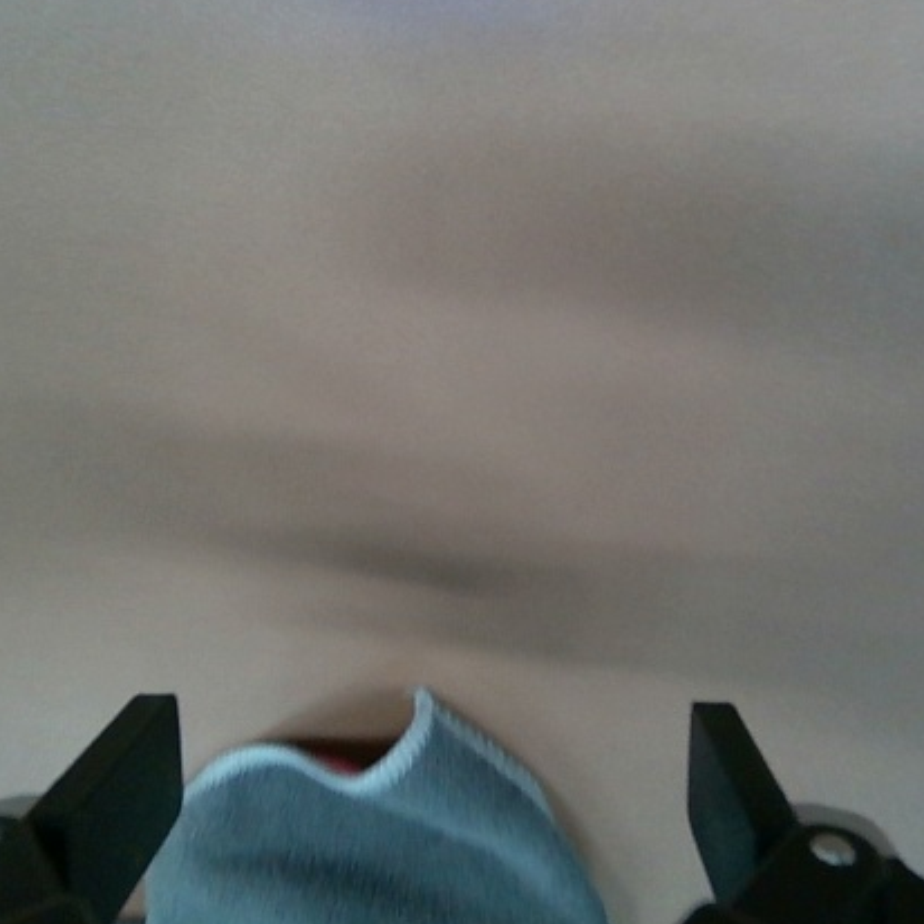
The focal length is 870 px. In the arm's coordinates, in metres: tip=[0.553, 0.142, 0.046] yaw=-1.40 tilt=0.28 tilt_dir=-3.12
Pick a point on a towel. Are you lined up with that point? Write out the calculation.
Towel: at (441, 840)
Spot straight below the gripper: (462, 566)
Offset right in the picture ≈ -0.007 m
Offset up in the picture ≈ -0.085 m
Picture right, in the arm's axes = (cos(yaw), sin(yaw)) = (cos(-1.40), sin(-1.40)) = (0.170, -0.985)
Picture up, in the arm's axes = (-sin(yaw), cos(yaw)) = (0.985, 0.170)
Move = offset right × picture right + offset up × picture up = -0.007 × (0.170, -0.985) + (-0.085) × (0.985, 0.170) = (-0.085, -0.008) m
New position = tip + move = (0.553, 0.142) + (-0.085, -0.008) = (0.468, 0.134) m
Distance to move = √((-0.085)² + (-0.008)²) = 0.085 m
Lined up (within 0.02 m)? 0.085 ≥ 0.02, so no
